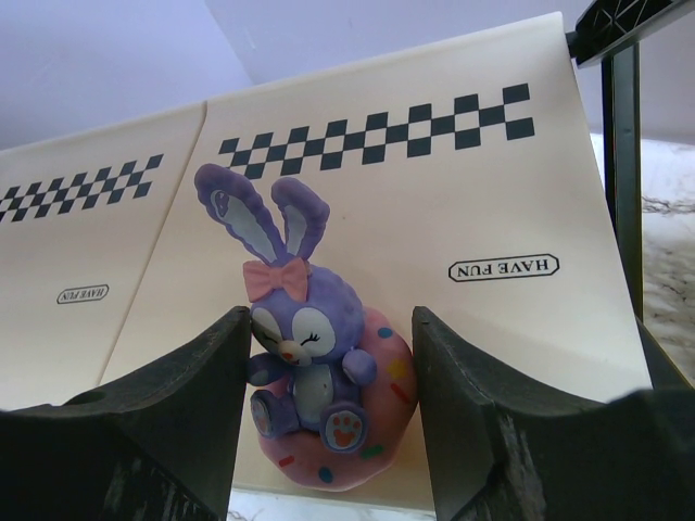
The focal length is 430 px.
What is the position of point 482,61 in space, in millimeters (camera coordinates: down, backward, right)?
(-112, -235, 73)

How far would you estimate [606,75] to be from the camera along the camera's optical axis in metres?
0.221

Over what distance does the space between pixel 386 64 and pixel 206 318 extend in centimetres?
18.4

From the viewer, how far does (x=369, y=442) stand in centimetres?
12.0

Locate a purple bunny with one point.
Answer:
(310,337)

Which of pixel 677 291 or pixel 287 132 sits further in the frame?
pixel 677 291

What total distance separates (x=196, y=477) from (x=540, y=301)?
0.127m

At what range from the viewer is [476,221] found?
7.27 inches

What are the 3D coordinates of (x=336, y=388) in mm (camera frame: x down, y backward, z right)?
(36, -121, -4)

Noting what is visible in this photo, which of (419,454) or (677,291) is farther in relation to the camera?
(677,291)

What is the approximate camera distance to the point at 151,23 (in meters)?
0.512

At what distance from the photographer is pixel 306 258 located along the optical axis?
127mm

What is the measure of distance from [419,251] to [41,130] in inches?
18.68

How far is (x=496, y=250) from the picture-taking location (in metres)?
0.174

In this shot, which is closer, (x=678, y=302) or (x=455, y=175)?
(x=455, y=175)

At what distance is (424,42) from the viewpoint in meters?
0.489

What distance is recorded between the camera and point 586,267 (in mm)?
157

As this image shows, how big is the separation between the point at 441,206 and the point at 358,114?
0.088 meters
